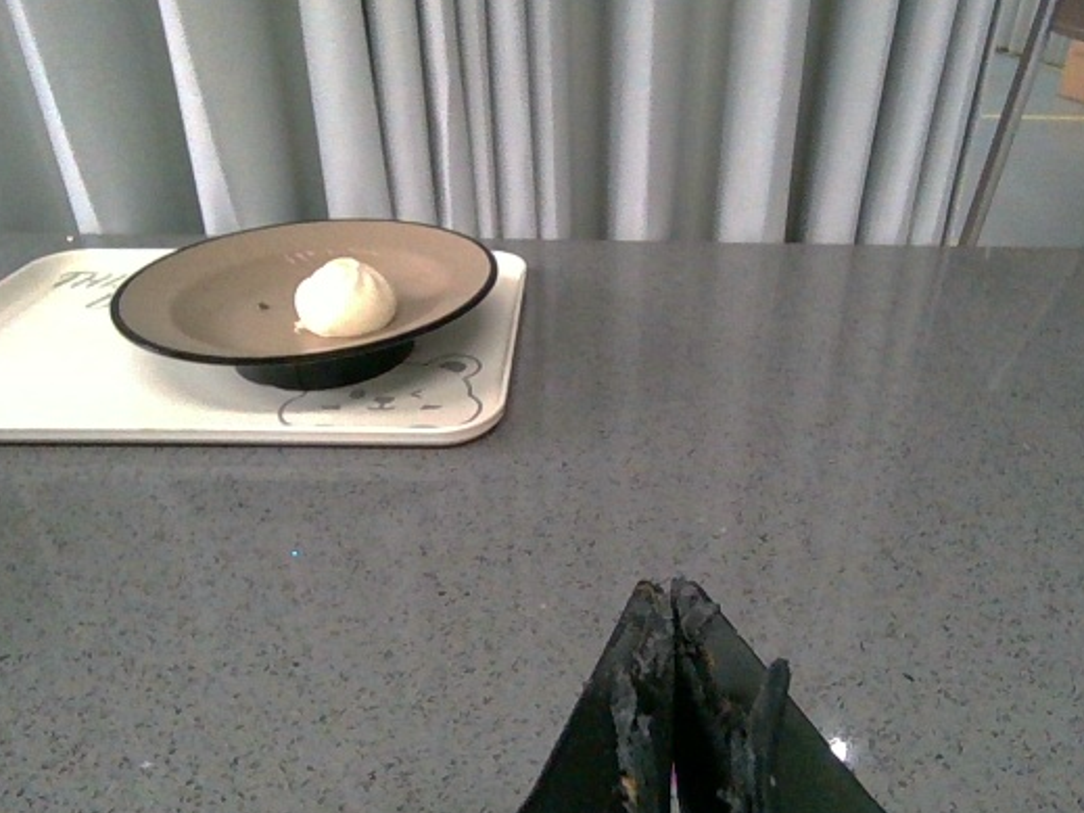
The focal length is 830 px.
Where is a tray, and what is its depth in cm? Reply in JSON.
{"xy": [28, 362], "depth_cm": 51.1}
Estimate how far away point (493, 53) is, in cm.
64.8
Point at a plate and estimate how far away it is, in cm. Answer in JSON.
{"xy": [214, 302], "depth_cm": 51.8}
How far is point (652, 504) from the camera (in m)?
0.393
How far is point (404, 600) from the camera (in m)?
0.336
